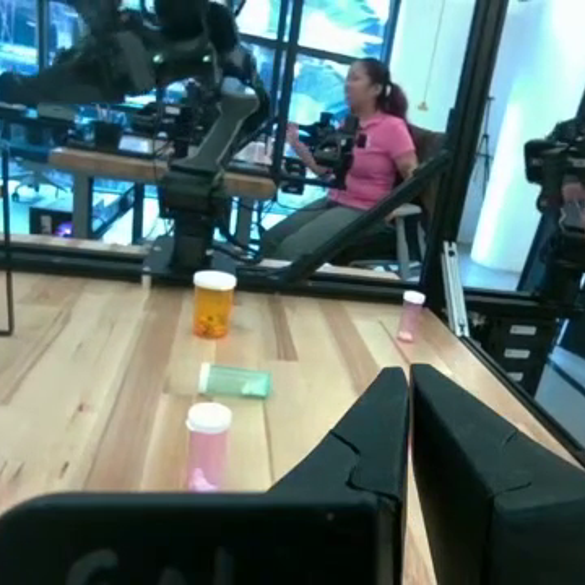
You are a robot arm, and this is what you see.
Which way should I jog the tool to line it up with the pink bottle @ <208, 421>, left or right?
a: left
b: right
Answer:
a
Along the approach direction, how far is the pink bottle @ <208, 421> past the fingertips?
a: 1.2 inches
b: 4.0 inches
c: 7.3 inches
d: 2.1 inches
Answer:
c
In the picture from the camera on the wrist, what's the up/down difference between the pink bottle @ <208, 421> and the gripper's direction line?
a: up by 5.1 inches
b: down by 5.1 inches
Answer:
b
